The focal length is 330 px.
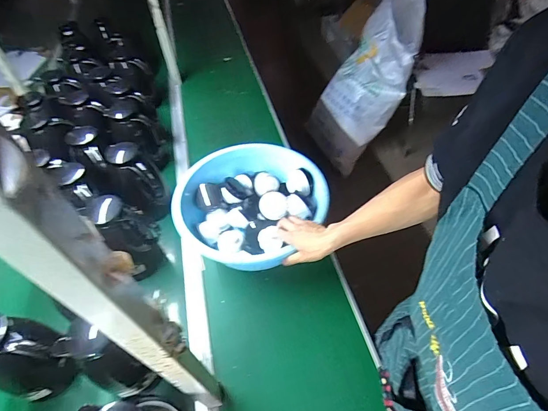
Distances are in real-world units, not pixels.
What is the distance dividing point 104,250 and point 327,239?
0.440m

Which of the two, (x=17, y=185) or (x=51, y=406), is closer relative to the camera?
(x=17, y=185)

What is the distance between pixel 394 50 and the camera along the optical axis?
1773mm

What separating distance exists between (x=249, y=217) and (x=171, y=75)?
0.856 metres

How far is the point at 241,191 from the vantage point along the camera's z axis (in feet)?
2.904

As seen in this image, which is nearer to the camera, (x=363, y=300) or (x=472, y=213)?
(x=472, y=213)

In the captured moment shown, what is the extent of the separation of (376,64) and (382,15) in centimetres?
25.6

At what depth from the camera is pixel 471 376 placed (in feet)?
0.874

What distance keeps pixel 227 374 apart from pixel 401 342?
35.3 cm

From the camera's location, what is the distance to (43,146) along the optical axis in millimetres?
971

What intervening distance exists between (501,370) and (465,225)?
0.127 meters

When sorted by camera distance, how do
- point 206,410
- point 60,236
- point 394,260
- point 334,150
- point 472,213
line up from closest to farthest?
point 60,236
point 472,213
point 206,410
point 394,260
point 334,150

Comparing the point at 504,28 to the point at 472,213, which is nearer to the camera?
the point at 472,213

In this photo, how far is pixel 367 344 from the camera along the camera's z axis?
0.692 m

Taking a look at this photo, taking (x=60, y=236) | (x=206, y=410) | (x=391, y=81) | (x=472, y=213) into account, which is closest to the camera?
(x=60, y=236)

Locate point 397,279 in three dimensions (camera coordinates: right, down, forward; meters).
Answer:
(0.267, 0.160, 0.716)

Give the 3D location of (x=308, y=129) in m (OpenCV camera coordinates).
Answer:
(0.232, -0.508, 2.201)

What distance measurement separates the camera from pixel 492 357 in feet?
0.765

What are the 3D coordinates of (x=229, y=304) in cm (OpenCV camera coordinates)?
(-10.5, 23.2, 77.1)

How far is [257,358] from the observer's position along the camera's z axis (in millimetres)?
696

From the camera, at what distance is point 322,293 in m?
0.783

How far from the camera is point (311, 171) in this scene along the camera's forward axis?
863 mm

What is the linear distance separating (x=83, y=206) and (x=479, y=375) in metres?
0.773
